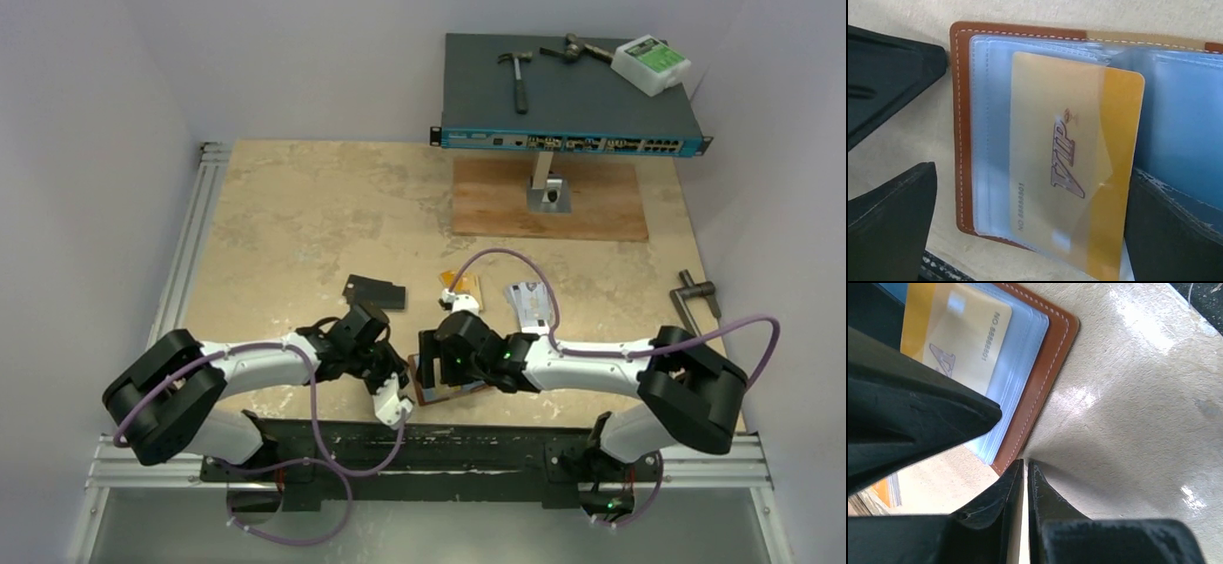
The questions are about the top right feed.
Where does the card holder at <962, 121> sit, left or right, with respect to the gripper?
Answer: left
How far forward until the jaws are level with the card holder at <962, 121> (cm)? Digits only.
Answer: 3.1
